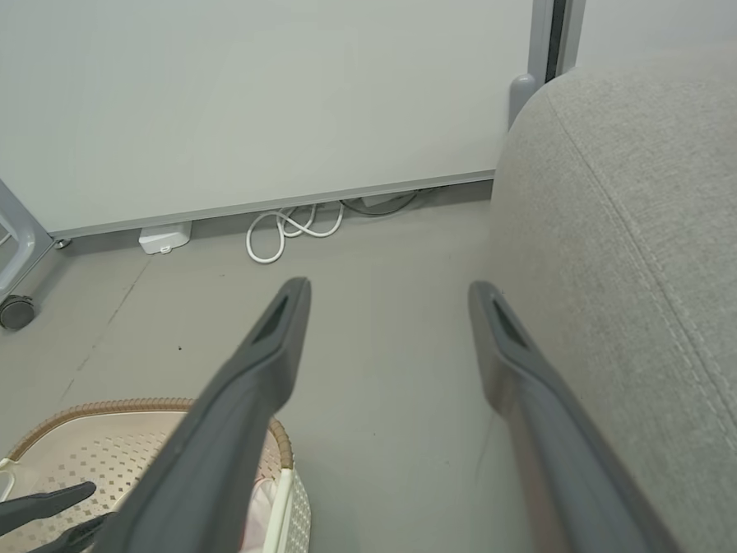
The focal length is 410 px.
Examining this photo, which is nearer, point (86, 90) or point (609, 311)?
point (609, 311)

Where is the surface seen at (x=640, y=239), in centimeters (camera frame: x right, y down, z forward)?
(14.0, -1.9, 19.6)

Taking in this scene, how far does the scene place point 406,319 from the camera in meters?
0.617

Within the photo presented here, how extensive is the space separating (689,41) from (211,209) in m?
0.857

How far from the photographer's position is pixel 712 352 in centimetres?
14.7

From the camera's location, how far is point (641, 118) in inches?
9.90

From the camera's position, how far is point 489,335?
0.084 meters

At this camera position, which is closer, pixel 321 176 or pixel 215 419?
pixel 215 419

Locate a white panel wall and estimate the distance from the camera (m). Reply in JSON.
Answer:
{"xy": [240, 85], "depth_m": 0.625}

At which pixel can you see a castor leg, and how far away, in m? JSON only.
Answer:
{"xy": [27, 239], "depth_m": 0.814}

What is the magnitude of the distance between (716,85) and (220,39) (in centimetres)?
59.8

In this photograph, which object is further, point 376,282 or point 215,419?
point 376,282

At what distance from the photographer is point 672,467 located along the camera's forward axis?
14.4 cm

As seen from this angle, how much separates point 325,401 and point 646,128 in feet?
1.533

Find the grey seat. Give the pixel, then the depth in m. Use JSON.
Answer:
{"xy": [734, 267], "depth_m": 0.160}

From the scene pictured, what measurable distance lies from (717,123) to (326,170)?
59.3cm

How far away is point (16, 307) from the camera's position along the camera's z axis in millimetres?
751

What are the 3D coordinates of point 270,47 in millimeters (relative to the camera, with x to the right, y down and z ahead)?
(-145, -336, 585)

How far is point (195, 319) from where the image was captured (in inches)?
27.49

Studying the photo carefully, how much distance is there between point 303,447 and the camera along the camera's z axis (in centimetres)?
50.6
